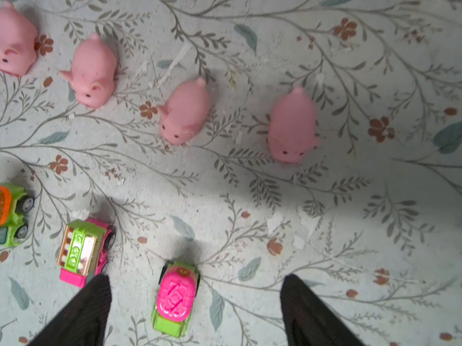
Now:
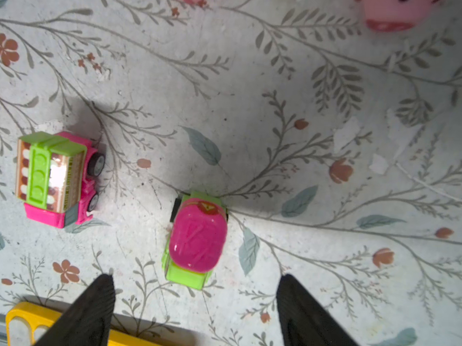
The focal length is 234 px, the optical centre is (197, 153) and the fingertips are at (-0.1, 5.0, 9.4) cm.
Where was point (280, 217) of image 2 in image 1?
[237, 281]
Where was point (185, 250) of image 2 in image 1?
[167, 303]
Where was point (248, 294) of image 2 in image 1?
out of view
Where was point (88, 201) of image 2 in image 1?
[101, 268]
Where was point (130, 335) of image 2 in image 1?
out of view
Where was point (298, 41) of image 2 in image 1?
[239, 165]
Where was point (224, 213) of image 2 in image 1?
[196, 277]
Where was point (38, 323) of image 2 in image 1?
out of view
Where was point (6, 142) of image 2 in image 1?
[47, 224]
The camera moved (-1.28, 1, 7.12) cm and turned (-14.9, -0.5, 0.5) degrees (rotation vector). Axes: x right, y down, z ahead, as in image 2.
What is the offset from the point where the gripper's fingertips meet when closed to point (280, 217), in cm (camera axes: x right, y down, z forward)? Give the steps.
Match in image 1: (237, 281)
Lens distortion: small
Corrected for the turn = (237, 281) rotated by (14.9, 0.5, -0.5) degrees = (236, 210)
Parallax in x = 236 - 280 = -44 px
Pixels from centre = 236 - 197 = 39 px
Depth = (focal length · move right - pixels from centre · move ahead) / parallax = (234 · (-1.28) - 39 · 7.12) / (-44) = (-299.52 - 277.68) / (-44) = -577.2 / (-44) = 13.1 cm
Right of the camera ≈ 4.7 cm
Down from the camera ≈ 3.4 cm
Offset = (right, down, depth) - fingertips = (4.7, 3.4, 13.1) - (-0.1, 5.0, 9.4) = (4.8, -1.6, 3.7) cm
Would the fingertips close on that exact spot? no
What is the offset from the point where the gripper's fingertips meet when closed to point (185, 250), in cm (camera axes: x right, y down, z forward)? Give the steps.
Match in image 1: (167, 303)
Lens distortion: small, but non-square pixels can throw off triangulation
Depth by eye ≈ 10.6 cm
Right of the camera ≈ -0.5 cm
Down from the camera ≈ 4.1 cm
Offset = (right, down, depth) - fingertips = (-0.5, 4.1, 10.6) - (-0.1, 5.0, 9.4) = (-0.4, -0.9, 1.2) cm
Would the fingertips close on that exact spot? maybe
